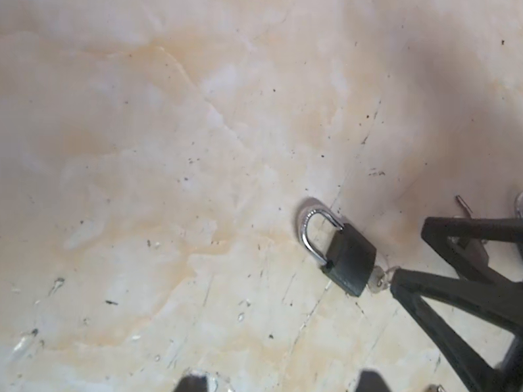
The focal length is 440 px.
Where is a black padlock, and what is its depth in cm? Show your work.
Position in the image: (347, 262)
Edge pixels: (320, 267), (357, 230)
Apparent size = sqrt((357 - 320)**2 + (267 - 230)**2) = 52 px
Physical size ~ 3.0 cm
Depth = focal length * physical size / apparent size = 440 * 3.0 / 52 = 25.4 cm
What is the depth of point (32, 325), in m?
0.177
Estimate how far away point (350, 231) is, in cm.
26.9
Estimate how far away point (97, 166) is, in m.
0.197
